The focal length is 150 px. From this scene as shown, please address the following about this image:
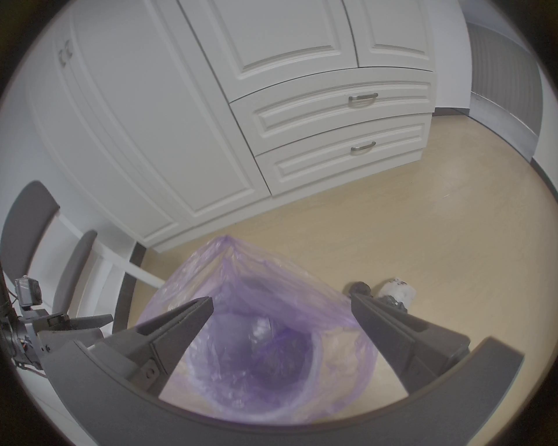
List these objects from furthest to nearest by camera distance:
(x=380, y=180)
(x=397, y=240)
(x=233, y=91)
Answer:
1. (x=380, y=180)
2. (x=397, y=240)
3. (x=233, y=91)

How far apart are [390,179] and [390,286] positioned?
0.494 metres

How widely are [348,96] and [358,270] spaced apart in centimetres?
52.9

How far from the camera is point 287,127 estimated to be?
0.414 m

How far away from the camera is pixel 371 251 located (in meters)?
0.424

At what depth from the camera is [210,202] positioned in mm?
580

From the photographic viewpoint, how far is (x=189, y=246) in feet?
2.365

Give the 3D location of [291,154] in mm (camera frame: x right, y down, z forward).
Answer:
(43, -236, 486)

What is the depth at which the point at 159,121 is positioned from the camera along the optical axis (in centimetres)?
31.5

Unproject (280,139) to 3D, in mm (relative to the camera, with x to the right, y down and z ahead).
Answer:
(6, -266, 441)

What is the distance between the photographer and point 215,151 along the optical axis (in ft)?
1.425

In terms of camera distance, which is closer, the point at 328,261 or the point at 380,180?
the point at 328,261

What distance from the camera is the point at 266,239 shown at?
591 millimetres

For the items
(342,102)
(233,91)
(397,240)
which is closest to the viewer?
(233,91)

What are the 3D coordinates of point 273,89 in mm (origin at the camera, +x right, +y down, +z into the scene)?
(-15, -362, 324)

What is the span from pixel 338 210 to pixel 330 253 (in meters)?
0.186

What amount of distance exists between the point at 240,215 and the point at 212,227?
162 mm

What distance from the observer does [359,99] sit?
35.2cm

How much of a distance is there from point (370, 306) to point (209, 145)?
0.524 m

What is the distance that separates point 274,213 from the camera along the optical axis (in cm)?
66.4

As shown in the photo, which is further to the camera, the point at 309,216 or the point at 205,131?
the point at 309,216

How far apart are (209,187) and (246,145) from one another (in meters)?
0.212
